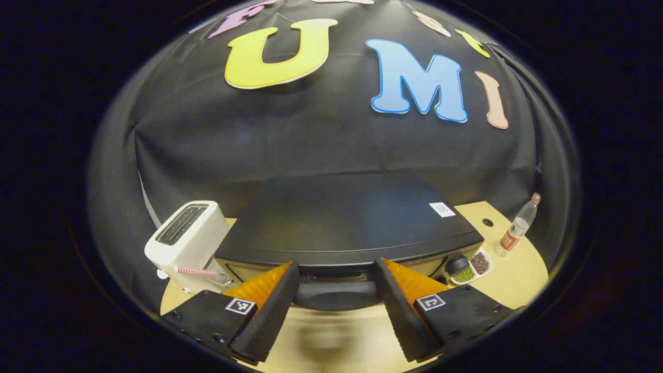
In this image, the depth of the surface at (459, 114) is roughly 38.2 centimeters.
The camera sees the surface at (406, 173) at a depth of 46.6 centimeters.
Measured from the camera, the black electric oven seen at (342, 223) is 20.1 centimeters away.
The camera's distance to the surface at (434, 79) comes out to 33.4 centimeters.
